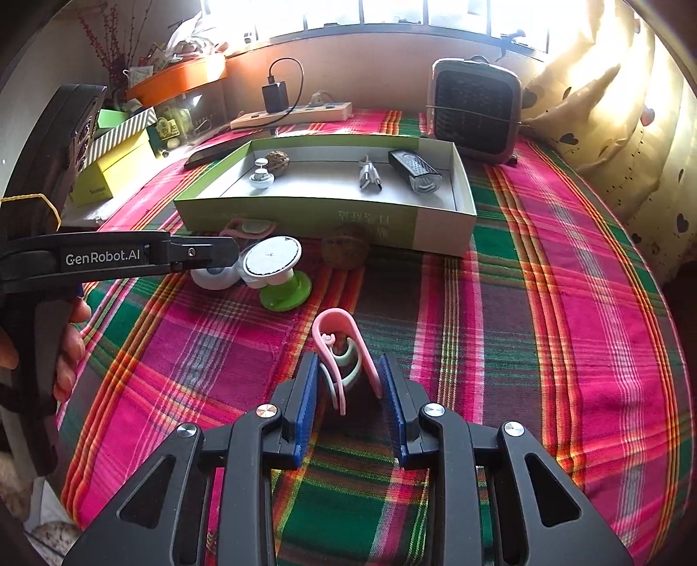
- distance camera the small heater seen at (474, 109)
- I'd say 9.1 inches.
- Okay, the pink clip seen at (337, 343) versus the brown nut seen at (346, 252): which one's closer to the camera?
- The pink clip is nearer the lens.
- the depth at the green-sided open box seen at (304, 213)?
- The green-sided open box seen at (304, 213) sits about 6.8 inches away.
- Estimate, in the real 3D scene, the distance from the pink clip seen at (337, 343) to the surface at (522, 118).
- approx 22.6 inches
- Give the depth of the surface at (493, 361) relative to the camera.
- 4.9 inches, roughly.
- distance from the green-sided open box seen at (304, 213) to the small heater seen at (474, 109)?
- Around 9.6 inches.
